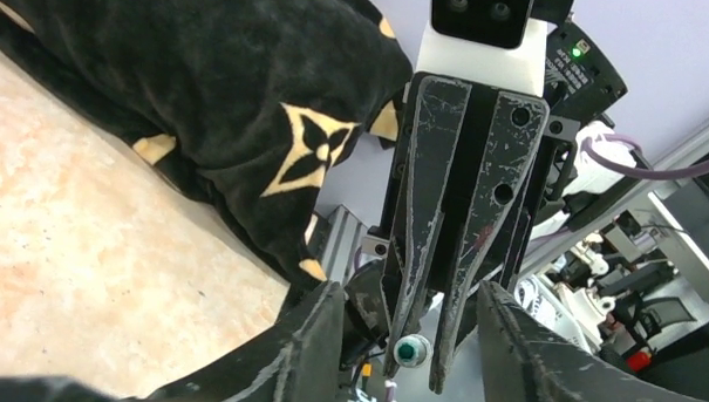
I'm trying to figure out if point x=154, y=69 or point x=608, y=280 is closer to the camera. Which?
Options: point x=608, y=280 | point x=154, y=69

point x=154, y=69

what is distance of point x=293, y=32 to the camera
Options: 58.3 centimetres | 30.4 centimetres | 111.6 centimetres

58.3 centimetres

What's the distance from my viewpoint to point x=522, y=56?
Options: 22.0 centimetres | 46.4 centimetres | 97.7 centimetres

22.0 centimetres

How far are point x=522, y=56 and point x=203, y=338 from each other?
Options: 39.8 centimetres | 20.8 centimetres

39.8 centimetres

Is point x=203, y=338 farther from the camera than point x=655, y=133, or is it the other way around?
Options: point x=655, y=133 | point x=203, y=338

point x=655, y=133

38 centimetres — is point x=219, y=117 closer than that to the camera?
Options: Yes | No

No

